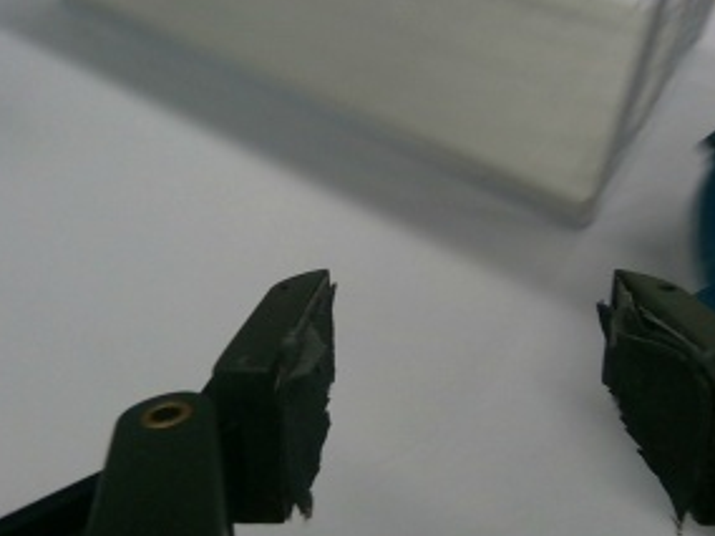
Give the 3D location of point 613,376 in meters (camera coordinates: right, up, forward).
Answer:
(0.044, -0.019, 0.090)

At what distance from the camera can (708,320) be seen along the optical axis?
0.074 m

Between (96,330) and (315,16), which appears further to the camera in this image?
(315,16)

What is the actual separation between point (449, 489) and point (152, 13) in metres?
0.344

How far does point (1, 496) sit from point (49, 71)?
0.262 metres

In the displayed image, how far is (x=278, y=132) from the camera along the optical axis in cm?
31.3

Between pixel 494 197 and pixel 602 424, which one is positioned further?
pixel 494 197

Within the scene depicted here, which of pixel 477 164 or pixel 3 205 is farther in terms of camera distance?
pixel 3 205

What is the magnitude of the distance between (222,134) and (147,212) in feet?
0.200

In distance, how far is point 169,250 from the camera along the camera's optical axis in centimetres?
28.0

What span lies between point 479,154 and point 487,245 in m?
0.047

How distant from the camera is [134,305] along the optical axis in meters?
0.265

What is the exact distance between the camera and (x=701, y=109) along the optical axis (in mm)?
276

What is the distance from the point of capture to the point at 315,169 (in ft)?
0.963

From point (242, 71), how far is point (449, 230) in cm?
16.8

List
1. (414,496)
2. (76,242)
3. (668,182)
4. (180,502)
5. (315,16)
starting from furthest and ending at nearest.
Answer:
(315,16) > (76,242) > (668,182) > (414,496) > (180,502)

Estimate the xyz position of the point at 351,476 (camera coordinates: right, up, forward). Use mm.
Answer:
(-2, -79, 206)

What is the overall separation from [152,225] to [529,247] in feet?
0.616

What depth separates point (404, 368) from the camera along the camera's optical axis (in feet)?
0.741

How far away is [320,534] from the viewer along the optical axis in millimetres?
197

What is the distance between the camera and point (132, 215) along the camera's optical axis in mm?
296

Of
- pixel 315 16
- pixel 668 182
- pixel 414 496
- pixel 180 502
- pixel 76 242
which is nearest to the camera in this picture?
pixel 180 502

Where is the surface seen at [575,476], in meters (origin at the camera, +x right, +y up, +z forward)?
(0.080, -0.077, 0.192)
